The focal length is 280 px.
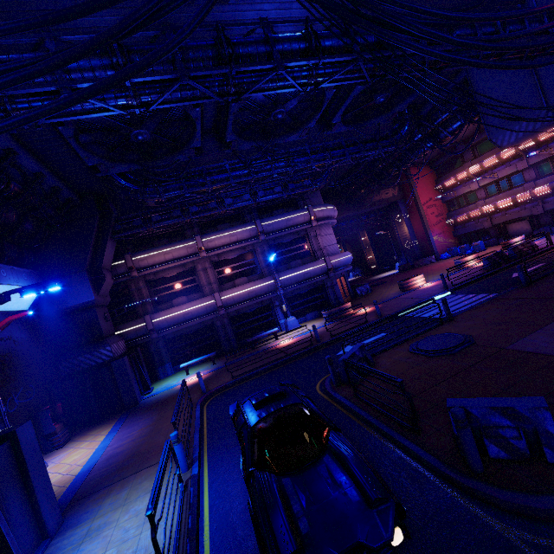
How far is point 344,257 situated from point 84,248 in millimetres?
19418

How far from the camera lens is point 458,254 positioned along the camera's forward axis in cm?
3434

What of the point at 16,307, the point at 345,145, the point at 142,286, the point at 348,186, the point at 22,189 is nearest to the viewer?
the point at 22,189

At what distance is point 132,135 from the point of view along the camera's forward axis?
11148 millimetres

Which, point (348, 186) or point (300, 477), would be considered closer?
point (300, 477)

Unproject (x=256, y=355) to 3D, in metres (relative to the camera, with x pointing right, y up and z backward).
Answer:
(-1.32, -5.07, -17.92)

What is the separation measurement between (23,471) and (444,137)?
28.8m

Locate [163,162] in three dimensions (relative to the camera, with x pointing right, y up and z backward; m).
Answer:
(-5.62, 5.67, -13.69)

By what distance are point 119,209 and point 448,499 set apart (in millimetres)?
22747

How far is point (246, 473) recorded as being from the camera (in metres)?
5.14

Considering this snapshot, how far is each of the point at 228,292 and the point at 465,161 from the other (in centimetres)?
3209

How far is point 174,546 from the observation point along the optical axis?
5.17 m

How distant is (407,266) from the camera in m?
36.4

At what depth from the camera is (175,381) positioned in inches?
716

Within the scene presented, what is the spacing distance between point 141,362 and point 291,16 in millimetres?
20064

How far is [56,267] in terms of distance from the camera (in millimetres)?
15742

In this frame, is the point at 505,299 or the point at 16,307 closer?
the point at 505,299

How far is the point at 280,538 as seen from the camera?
3.72 m

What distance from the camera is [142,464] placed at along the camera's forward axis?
346 inches

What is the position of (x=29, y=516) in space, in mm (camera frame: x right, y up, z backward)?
(-5747, -5566, -6441)

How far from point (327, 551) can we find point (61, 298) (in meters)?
17.8

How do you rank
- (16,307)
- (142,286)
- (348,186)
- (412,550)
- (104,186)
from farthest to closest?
(348,186) → (142,286) → (104,186) → (16,307) → (412,550)

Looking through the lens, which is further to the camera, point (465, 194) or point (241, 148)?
point (465, 194)
